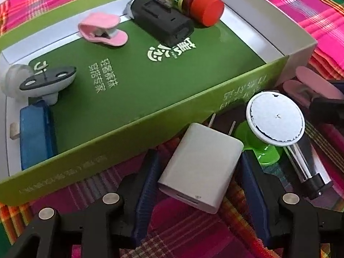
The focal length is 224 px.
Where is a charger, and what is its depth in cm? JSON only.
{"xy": [200, 172], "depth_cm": 10.4}
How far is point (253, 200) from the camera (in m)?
0.09
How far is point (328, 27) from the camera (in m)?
0.23
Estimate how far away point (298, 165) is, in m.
0.12
